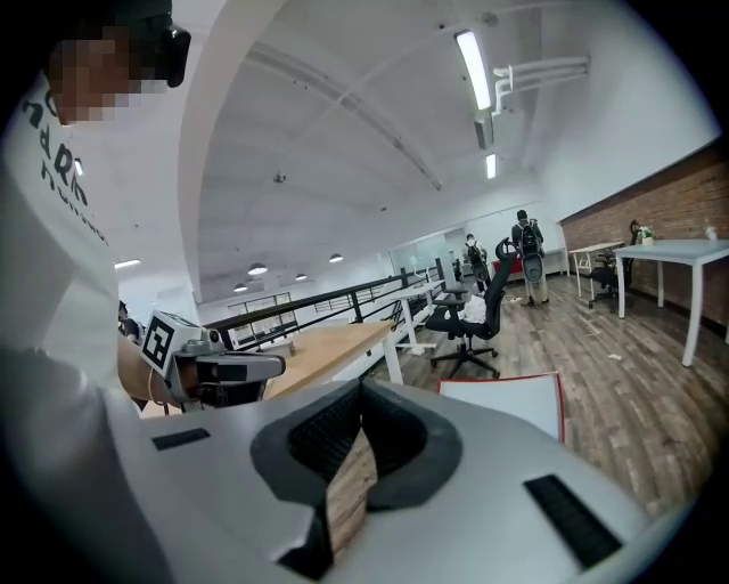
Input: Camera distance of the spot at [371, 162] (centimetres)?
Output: 310.3
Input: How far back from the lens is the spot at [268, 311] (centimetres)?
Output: 127.5
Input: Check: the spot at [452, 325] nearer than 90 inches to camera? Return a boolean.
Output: True
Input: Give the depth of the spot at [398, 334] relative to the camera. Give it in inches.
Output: 104.3
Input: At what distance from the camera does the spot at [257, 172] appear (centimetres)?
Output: 245.6
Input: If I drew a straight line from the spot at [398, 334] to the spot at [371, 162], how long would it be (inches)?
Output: 136.3
